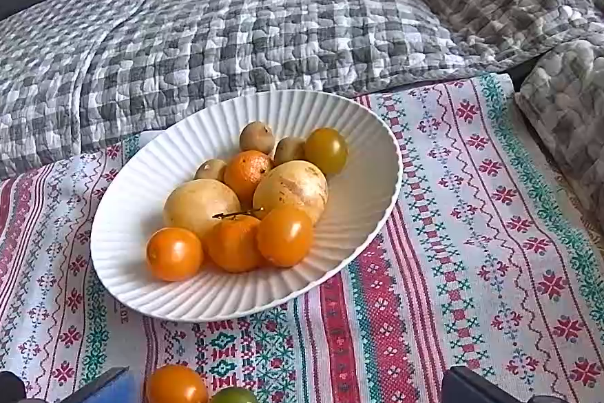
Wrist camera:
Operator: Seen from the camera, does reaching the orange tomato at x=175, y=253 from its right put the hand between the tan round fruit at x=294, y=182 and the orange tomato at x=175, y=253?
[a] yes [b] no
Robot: [a] yes
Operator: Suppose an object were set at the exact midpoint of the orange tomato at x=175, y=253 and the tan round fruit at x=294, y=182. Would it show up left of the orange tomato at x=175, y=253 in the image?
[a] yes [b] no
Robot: [b] no
